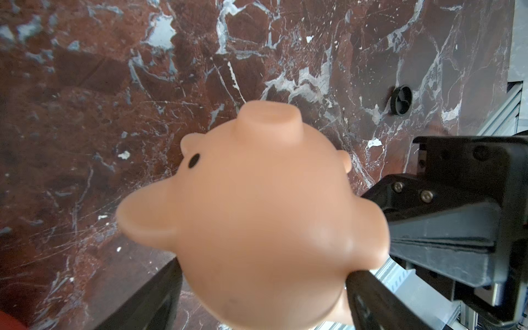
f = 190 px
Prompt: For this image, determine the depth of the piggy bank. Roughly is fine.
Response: 3 inches

